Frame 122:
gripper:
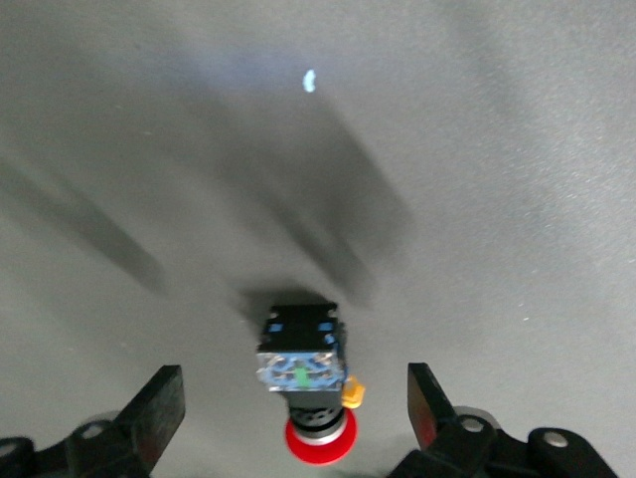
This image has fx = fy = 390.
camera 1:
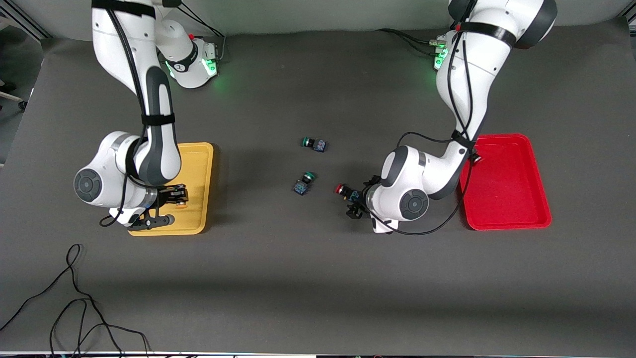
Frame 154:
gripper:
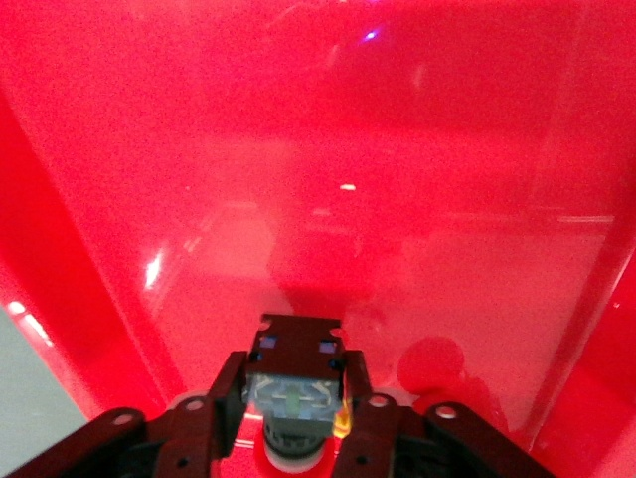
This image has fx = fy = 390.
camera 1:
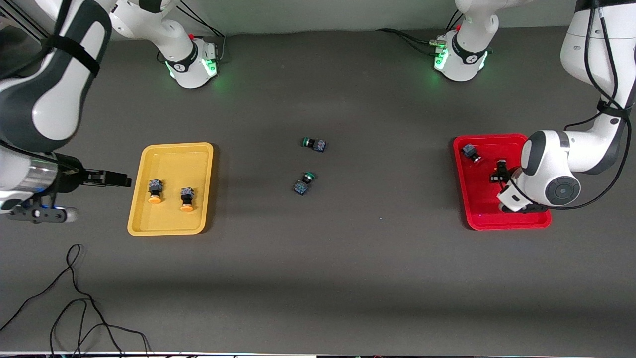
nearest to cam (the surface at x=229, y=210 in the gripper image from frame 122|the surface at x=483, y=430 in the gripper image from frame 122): The surface at x=483, y=430 in the gripper image from frame 122.
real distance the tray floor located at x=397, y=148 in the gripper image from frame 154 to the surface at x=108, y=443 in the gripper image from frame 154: 12 cm.
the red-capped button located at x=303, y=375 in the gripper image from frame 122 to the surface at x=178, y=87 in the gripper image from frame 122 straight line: 12 cm.
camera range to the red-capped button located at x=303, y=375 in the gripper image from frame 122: 16 cm.
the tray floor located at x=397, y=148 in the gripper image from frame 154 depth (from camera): 13 cm.
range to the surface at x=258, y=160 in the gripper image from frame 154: 13 cm.
